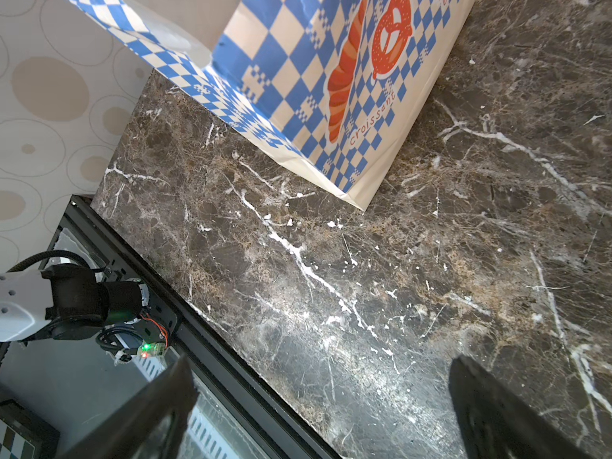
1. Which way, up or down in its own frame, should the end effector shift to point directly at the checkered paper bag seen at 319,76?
Up
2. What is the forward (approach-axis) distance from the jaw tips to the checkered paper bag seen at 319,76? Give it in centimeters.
Approx. 8.3 cm
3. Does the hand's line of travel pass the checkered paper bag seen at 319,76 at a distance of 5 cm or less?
No
